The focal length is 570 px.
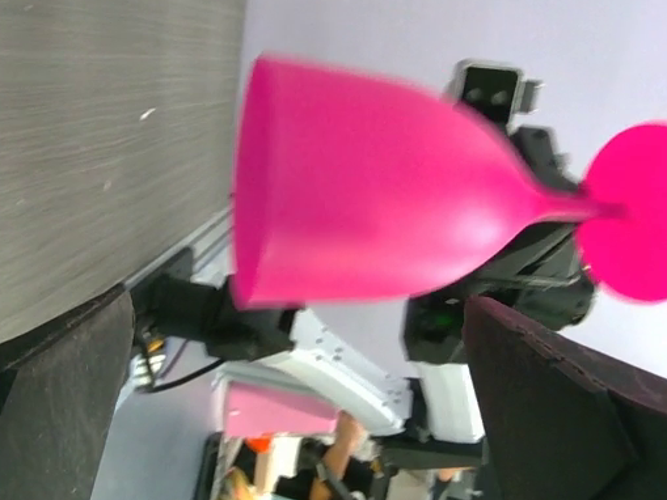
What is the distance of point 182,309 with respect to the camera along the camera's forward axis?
1.882ft

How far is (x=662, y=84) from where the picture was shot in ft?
2.456

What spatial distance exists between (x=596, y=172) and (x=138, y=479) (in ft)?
1.981

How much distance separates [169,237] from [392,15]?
417 mm

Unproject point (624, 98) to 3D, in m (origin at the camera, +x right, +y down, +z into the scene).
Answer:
(0.384, -0.201, 0.758)

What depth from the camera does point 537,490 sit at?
0.341 ft

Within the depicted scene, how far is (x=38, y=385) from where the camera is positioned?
0.095 meters

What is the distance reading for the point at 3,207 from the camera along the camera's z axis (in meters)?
0.337

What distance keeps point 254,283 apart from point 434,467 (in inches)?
21.38

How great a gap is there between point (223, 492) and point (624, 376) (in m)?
1.148

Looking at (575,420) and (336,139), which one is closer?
(575,420)

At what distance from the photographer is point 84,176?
16.64 inches

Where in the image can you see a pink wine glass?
[366, 203]

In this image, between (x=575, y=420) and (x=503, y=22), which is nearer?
(x=575, y=420)

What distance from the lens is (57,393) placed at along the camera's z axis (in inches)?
4.00

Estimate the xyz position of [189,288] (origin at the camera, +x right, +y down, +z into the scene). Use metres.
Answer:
(-0.151, 0.040, 0.585)

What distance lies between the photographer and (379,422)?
641mm

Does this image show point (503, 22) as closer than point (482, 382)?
No
